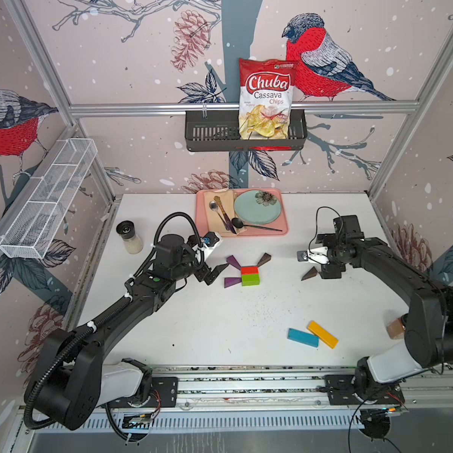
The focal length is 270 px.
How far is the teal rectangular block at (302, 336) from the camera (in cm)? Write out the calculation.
Real size ≈ 9.0 cm
Endpoints: (287, 332), (317, 341)
Size in the image = sqrt((317 - 287)^2 + (341 - 332)^2) = 31 px
Depth = focal length * real size / size in the image = 270 * 9.0 / 31 = 78.4 cm
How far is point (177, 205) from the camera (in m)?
1.198
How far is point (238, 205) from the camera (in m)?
1.170
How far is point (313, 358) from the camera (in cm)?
81.0
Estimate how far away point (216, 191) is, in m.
1.233
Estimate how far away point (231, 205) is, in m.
1.169
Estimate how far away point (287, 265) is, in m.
1.004
